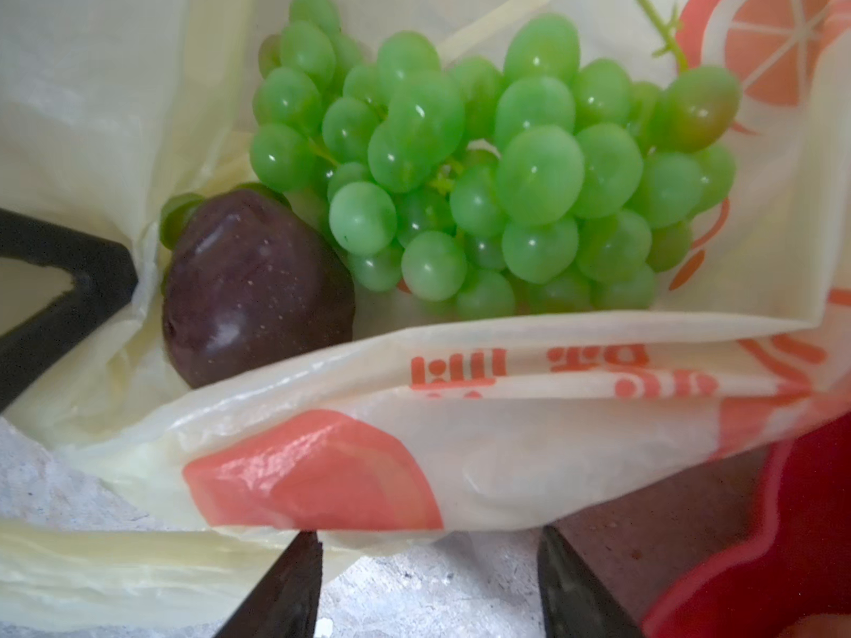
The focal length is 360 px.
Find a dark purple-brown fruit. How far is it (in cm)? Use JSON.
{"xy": [259, 288], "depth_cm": 9.3}
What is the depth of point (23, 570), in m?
0.097
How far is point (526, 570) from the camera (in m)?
0.131
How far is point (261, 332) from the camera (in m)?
0.093
